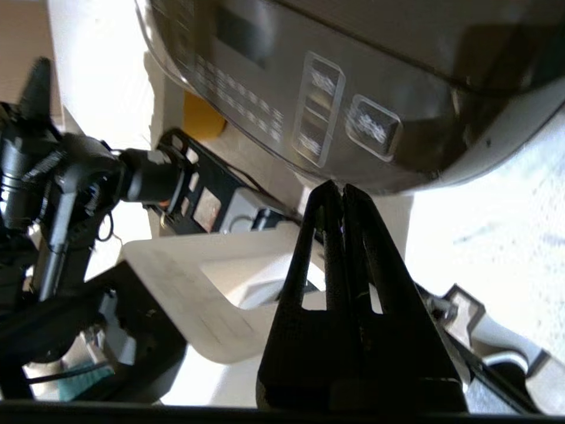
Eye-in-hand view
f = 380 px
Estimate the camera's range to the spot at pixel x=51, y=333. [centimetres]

Its depth is about 26.9 cm.

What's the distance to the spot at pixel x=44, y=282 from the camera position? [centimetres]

56.2 cm or so.

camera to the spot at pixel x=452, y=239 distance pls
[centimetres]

Maybe 35.6 cm.

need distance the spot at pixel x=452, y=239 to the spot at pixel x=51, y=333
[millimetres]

About 340 mm.

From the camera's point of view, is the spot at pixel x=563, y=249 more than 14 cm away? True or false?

True

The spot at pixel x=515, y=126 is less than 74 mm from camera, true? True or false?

False

